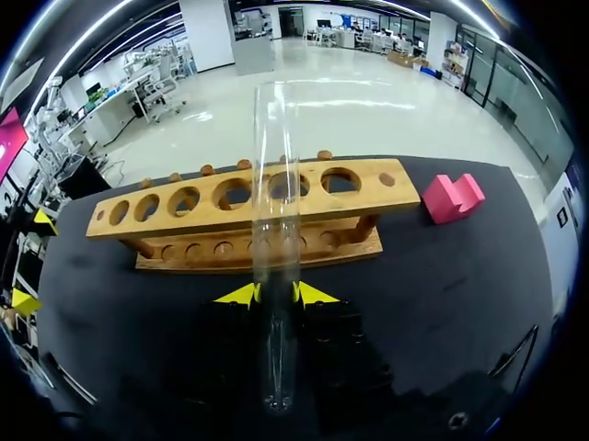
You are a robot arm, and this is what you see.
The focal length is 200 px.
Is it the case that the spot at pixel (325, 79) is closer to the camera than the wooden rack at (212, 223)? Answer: no
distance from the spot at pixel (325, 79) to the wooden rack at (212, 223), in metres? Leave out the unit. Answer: 3.126
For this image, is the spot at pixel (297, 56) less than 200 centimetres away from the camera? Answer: no
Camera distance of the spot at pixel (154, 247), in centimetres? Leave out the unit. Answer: 16.5
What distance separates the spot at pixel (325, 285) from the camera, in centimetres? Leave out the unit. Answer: 14.9
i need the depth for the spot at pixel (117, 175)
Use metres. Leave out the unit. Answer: 1.545
